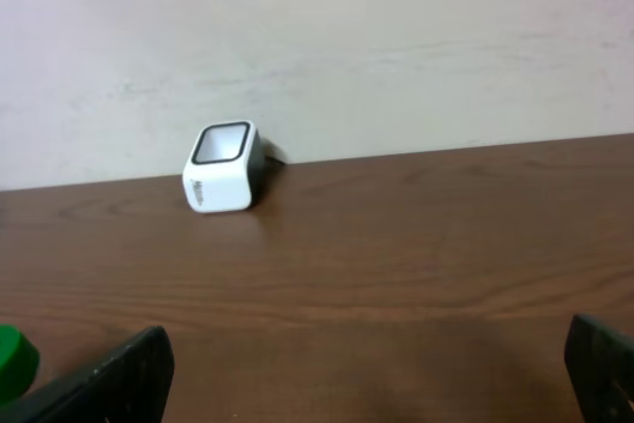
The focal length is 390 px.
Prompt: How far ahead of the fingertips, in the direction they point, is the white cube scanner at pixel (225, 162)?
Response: 392mm more.

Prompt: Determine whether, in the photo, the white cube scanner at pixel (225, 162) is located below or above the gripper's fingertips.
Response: The white cube scanner at pixel (225, 162) appears above the gripper's fingertips in the photo.

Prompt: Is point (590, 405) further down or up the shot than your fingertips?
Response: Point (590, 405) is further down in the shot.

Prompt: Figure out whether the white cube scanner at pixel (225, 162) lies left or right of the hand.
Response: Pretty sure it's left.

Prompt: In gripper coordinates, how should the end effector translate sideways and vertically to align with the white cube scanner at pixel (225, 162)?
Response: Go 172mm left and 70mm down.

